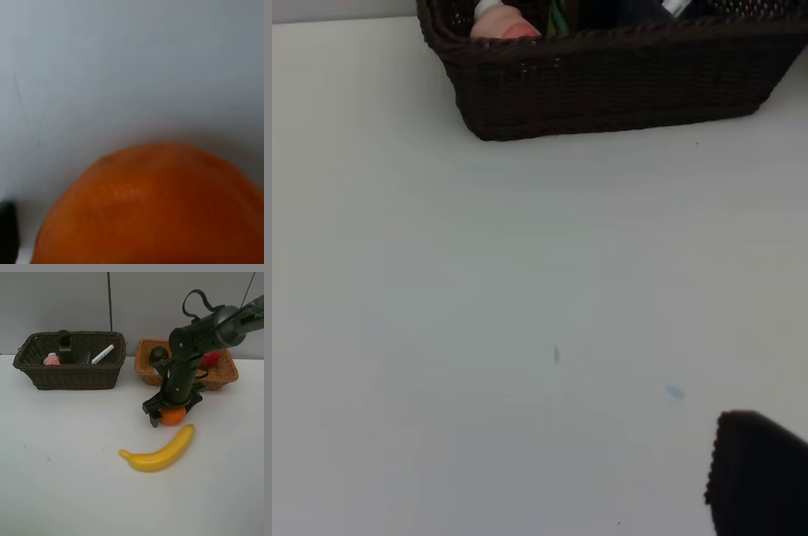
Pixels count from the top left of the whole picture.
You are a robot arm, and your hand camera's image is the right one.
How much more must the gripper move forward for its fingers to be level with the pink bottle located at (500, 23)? 0.416 m ahead.
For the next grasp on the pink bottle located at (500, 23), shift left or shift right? Confirmed: right.
